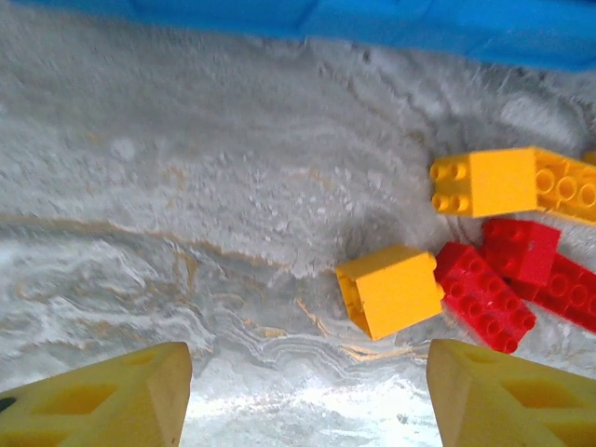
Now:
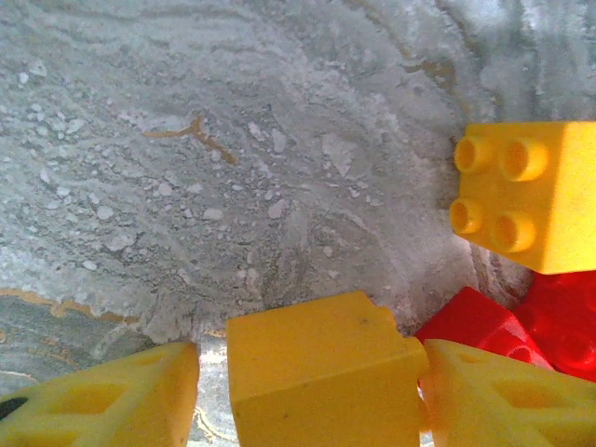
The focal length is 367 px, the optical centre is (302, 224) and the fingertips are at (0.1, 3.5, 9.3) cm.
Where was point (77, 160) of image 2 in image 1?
[264, 189]
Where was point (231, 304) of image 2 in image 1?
[331, 256]
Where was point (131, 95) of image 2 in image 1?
[286, 160]
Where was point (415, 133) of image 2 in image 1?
[410, 166]
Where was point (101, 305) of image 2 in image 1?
[272, 259]
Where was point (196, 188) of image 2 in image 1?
[313, 199]
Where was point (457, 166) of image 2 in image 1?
[431, 178]
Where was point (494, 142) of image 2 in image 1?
[445, 165]
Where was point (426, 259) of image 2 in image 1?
[424, 228]
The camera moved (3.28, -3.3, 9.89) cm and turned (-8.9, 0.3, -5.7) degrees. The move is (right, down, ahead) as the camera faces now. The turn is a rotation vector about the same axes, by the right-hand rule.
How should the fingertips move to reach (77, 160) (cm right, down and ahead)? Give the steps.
In image 1: (264, 189)
Lens distortion: small
With the camera's turn undone = (264, 189) rotated by (8.9, -0.3, 5.7) degrees = (268, 126)
Disparity in x = 268 - 77 = 191 px
Pixels from centre = 268 - 302 = -34 px
Depth = (focal length * move right - pixels from centre * move ahead) / disparity = (367 * 3.28 - (-34) * 9.89) / 191 = (1203.76 - (-336.26)) / 191 = 1540.02 / 191 = 8.1 cm
Right of the camera = (x - centre x) * depth / focal length = (77 - 302) * 8.1 / 367 = -5.0 cm
Down from the camera = (y - centre y) * depth / focal length = (160 - 224) * 8.1 / 367 = -1.4 cm
Offset = (right, down, depth) - fingertips = (-5.0, -1.4, 8.1) - (0.1, 3.5, 9.3) = (-5.1, -4.9, -1.2) cm
Between the fingers? no
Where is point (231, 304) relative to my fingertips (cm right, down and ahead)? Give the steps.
In image 1: (331, 256)
Lens distortion: small
With the camera's turn undone = (331, 256) rotated by (8.9, -0.3, 5.7) degrees = (329, 202)
Disparity in y = 202 - 304 = -102 px
Pixels from centre = 202 - 224 = -22 px
Depth = (focal length * move down - pixels from centre * move ahead) / disparity = (367 * (-3.3) - (-22) * 9.89) / (-102) = (-1211.1 - (-217.58)) / (-102) = -993.52 / (-102) = 9.7 cm
Right of the camera = (x - centre x) * depth / focal length = (231 - 302) * 9.7 / 367 = -1.9 cm
Down from the camera = (y - centre y) * depth / focal length = (304 - 224) * 9.7 / 367 = 2.1 cm
Offset = (right, down, depth) - fingertips = (-1.9, 2.1, 9.7) - (0.1, 3.5, 9.3) = (-2.0, -1.4, 0.4) cm
Between the fingers? maybe
